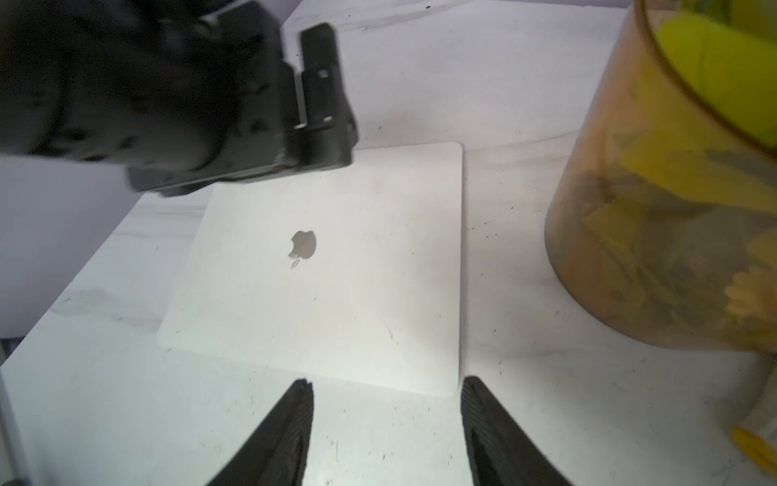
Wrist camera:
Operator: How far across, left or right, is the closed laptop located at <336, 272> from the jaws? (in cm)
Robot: left 4.8 centimetres
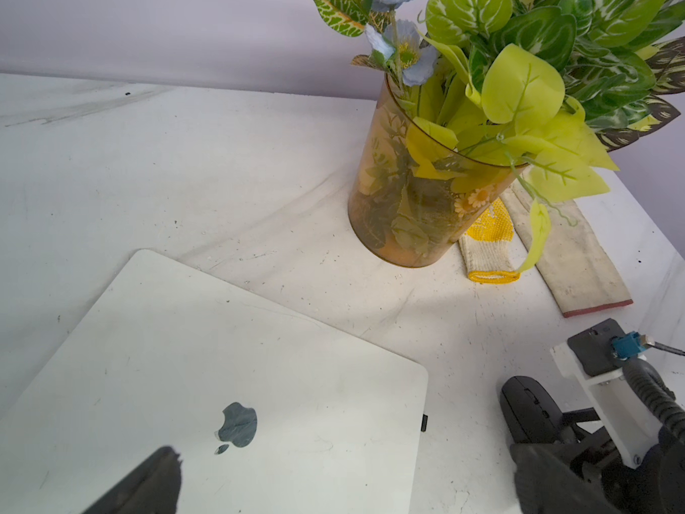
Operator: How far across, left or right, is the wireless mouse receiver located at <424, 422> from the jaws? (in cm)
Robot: right 6.5 centimetres
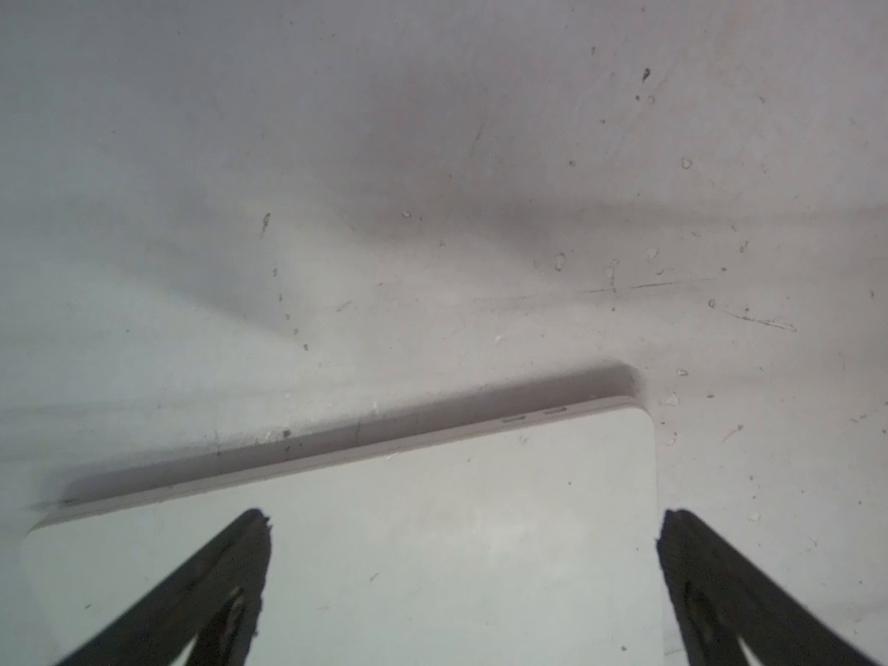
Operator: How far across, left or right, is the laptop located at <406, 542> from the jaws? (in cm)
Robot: left 2.3 centimetres
